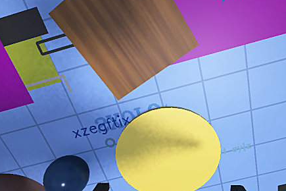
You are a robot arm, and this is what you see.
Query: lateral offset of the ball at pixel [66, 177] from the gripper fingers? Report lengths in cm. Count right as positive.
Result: -8
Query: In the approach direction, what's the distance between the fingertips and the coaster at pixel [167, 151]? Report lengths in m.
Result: 0.04
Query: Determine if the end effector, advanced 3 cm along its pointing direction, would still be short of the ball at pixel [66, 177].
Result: nope
